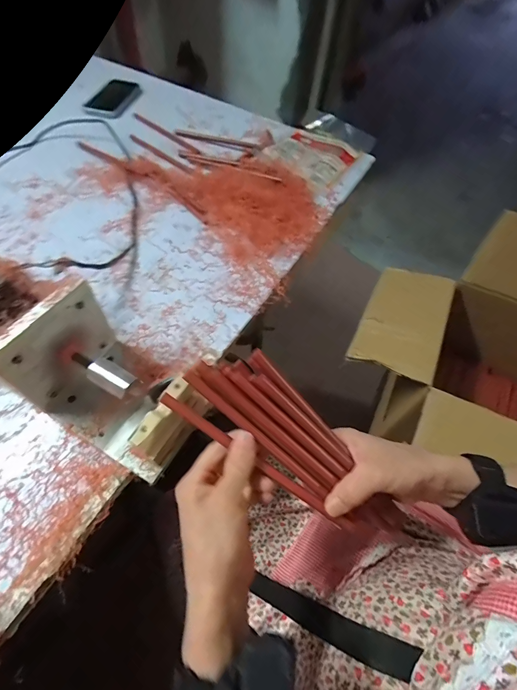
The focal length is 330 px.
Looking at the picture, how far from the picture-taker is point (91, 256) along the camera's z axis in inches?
19.90

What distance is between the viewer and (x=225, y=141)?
69.2cm

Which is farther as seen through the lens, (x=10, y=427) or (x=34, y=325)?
(x=10, y=427)

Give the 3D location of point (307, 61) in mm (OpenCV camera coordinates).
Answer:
(193, -1110, 1301)

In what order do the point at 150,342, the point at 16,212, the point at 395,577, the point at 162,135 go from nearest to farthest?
the point at 395,577
the point at 150,342
the point at 16,212
the point at 162,135

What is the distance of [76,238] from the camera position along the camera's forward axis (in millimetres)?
523

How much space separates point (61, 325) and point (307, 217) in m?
0.42

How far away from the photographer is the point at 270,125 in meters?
0.74

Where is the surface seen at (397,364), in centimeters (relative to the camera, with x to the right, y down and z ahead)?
(22.1, 3.0, 52.9)

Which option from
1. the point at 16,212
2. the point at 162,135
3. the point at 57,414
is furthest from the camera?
the point at 162,135

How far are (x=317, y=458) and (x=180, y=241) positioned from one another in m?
0.40

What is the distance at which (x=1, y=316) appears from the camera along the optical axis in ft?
1.00

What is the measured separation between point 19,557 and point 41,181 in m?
0.59

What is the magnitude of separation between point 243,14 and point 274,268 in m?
1.37

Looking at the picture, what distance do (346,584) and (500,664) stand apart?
19.4 cm

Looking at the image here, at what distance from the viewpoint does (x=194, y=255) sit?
52.3 centimetres

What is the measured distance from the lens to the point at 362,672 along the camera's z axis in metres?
0.27

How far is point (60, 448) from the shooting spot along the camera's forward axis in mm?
355

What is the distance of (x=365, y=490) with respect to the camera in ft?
0.94

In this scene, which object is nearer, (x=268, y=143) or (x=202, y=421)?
(x=202, y=421)

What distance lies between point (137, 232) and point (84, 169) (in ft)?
0.67

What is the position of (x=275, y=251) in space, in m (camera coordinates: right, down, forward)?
(0.027, -0.147, 0.527)

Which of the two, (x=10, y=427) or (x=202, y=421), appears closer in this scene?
(x=202, y=421)
